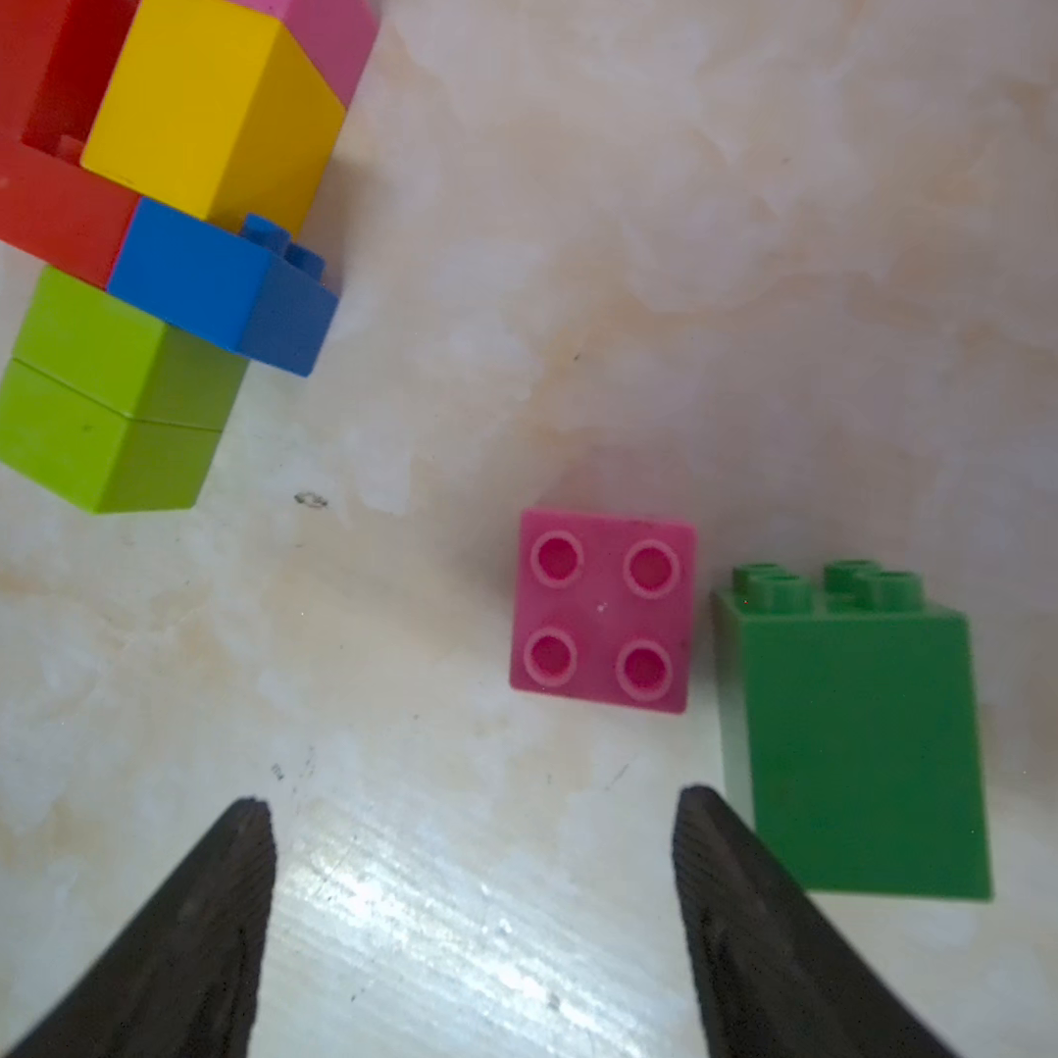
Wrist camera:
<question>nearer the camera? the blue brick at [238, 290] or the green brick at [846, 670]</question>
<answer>The green brick is the nearer one.</answer>
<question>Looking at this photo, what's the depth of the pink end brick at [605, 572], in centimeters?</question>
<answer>About 11.8 centimeters from the camera.</answer>
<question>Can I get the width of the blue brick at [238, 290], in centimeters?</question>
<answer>My estimate is 2.4 centimeters.</answer>
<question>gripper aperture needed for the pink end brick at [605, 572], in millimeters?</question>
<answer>31 millimeters wide.</answer>
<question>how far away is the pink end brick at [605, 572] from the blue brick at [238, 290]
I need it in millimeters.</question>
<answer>Somewhere around 84 millimeters.</answer>
